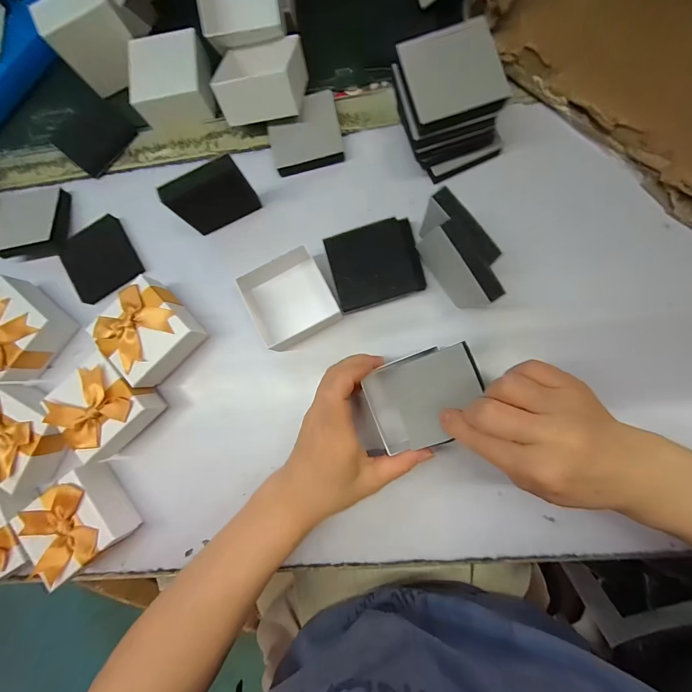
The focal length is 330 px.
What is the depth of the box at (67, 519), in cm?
28.5
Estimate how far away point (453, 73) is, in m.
0.23
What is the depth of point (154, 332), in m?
0.28
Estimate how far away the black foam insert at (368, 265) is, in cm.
28.4
